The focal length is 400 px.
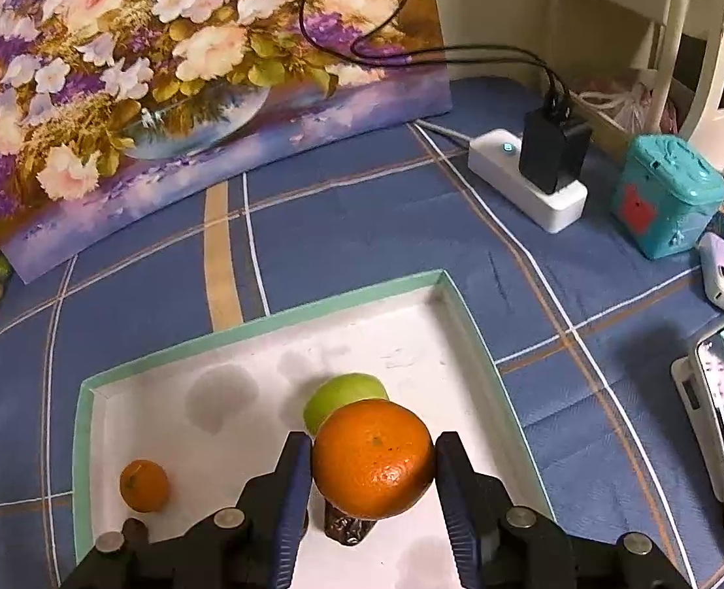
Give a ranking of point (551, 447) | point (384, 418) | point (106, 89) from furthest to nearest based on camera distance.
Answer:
point (106, 89) → point (551, 447) → point (384, 418)

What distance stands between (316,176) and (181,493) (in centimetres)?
30.2

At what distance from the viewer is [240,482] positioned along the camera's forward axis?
0.719ft

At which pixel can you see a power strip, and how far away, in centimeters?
(545, 204), 29.3 centimeters

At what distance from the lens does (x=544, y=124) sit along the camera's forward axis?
9.89 inches

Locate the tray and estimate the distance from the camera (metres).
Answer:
(475, 341), 0.232 metres

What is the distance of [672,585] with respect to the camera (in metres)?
0.041

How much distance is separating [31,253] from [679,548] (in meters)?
0.676

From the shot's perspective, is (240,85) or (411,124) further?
(411,124)

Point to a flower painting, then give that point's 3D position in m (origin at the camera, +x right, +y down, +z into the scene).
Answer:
(174,61), at (-0.181, -0.233, 0.315)

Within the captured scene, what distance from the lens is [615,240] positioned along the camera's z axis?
11.33 inches

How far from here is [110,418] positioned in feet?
0.850

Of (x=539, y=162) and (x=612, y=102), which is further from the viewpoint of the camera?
(x=612, y=102)

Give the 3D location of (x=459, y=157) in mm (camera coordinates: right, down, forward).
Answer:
(96, -138, 376)

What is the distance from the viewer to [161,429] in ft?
0.813

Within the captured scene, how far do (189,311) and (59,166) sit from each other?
251 millimetres

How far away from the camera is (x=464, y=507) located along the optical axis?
0.075 m

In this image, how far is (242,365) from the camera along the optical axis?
0.269m

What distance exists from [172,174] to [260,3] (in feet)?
0.658

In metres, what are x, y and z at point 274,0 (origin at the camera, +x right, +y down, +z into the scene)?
(-0.085, -0.287, 0.305)
